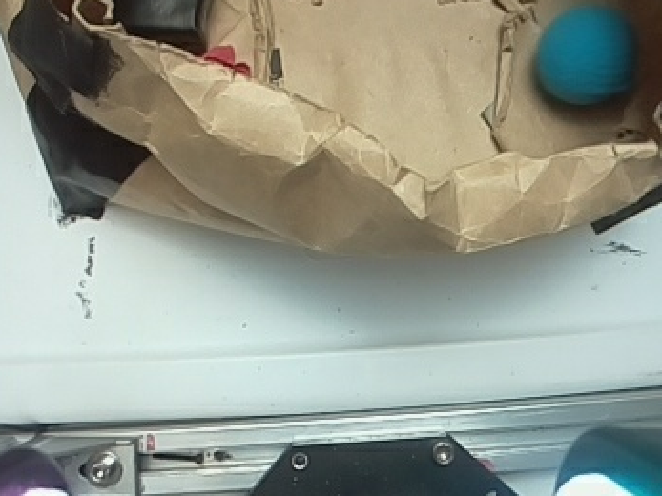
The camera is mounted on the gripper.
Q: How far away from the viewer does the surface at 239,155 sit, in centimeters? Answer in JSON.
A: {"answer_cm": 17}
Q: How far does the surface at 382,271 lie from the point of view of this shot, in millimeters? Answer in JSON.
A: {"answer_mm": 265}
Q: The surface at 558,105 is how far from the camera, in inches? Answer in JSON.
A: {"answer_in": 11}
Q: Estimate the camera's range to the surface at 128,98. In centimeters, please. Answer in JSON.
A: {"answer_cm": 17}
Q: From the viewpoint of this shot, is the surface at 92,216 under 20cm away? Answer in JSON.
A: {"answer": false}
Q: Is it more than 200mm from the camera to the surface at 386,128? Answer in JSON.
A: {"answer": true}
